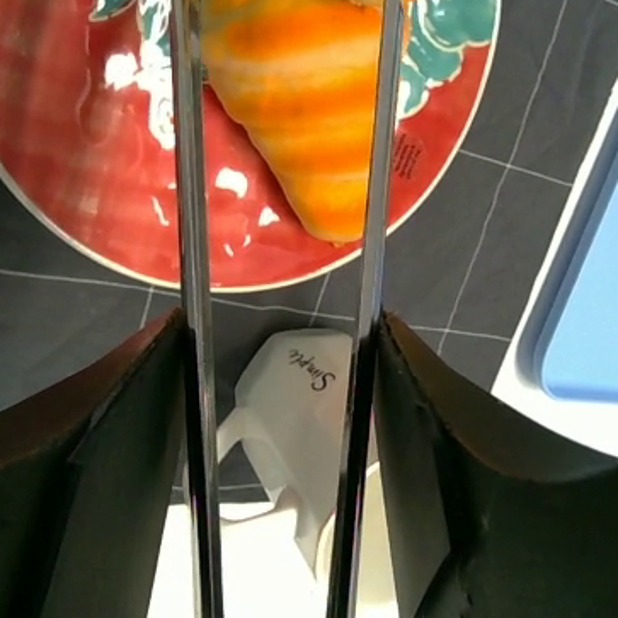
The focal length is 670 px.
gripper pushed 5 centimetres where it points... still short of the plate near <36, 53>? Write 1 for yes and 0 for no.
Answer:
1
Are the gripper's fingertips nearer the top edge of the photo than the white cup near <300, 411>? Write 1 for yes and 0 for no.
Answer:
1
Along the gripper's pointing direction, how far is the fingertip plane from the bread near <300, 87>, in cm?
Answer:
around 11.1 centimetres
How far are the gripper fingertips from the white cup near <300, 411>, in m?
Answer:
around 0.128 metres
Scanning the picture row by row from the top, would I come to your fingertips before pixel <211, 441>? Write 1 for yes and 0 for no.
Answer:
1
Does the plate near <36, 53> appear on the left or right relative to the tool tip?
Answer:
left
